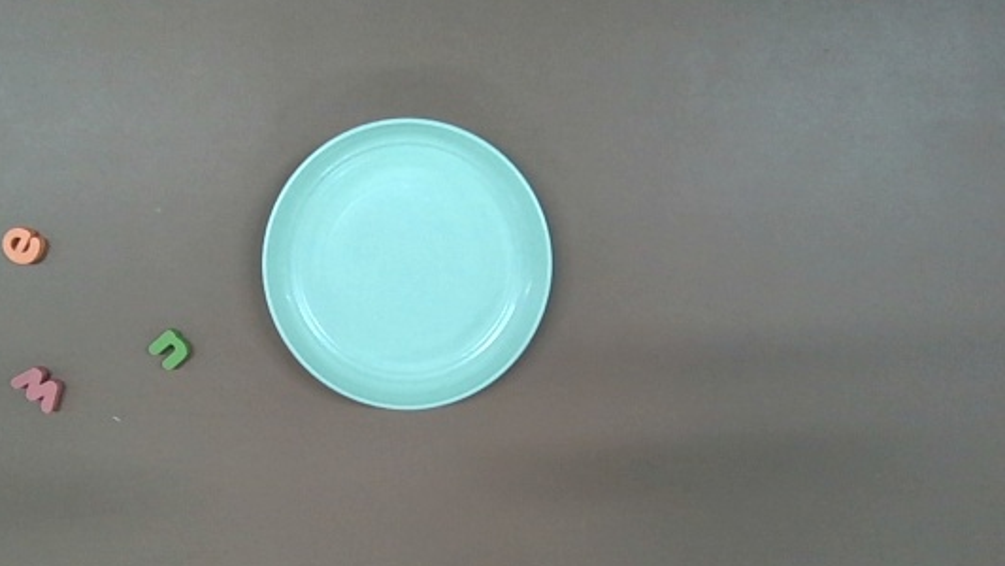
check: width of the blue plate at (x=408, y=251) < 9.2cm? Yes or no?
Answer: no
